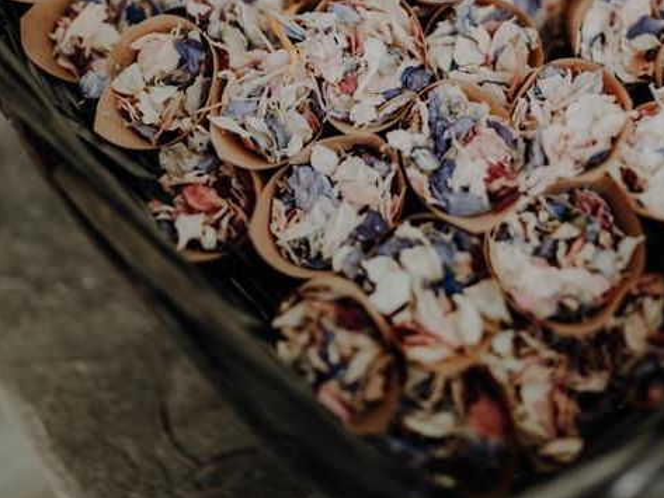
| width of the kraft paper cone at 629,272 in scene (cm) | 5.3 |
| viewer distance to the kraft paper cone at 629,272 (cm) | 56.5 |
